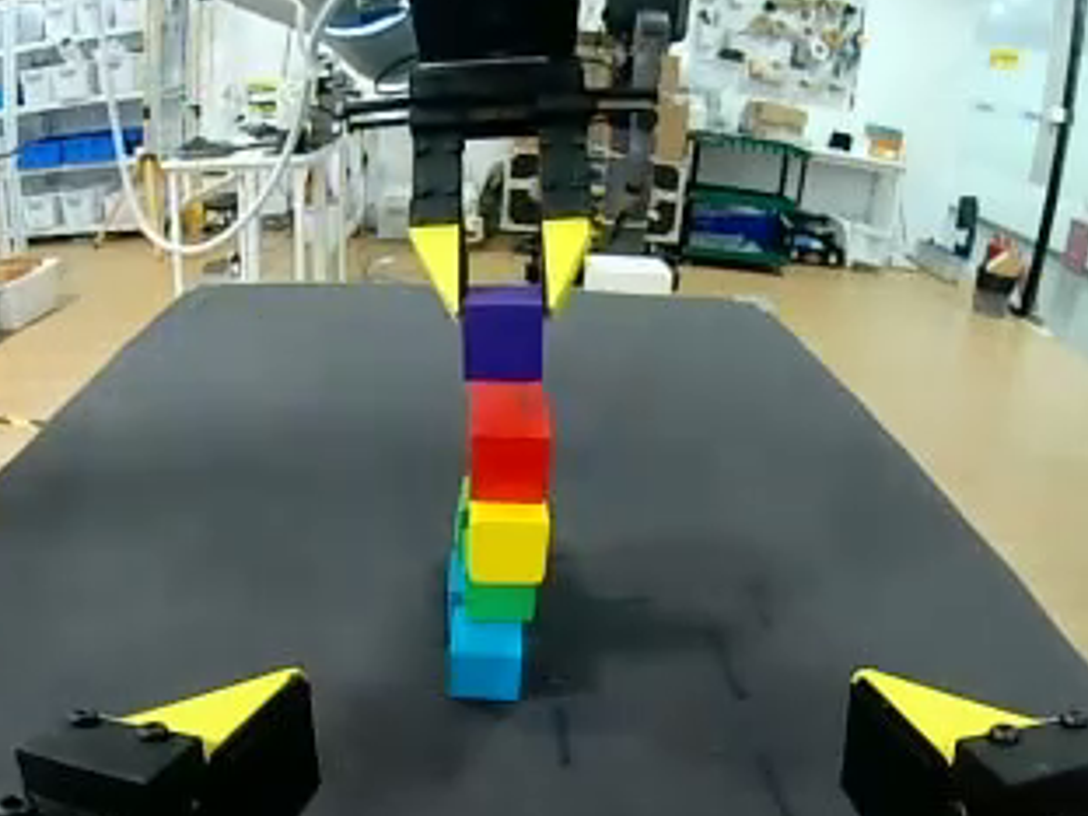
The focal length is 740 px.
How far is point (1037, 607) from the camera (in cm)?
38.9
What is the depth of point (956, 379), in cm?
289.5
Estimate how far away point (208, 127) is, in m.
3.708
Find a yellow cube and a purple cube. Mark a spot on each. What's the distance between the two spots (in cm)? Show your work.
Yellow cube: pixel (509, 534), depth ≈ 28.0 cm
Purple cube: pixel (502, 316), depth ≈ 27.0 cm
Gap in the image plane ≈ 8.2 cm
Depth gap = 28.0 - 27.0 = 1.0 cm
Distance = √(gap in the image plane² + depth gap²) = √(8.2² + 1.0²) = 8.3 cm
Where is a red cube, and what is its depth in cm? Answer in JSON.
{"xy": [509, 429], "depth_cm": 28.0}
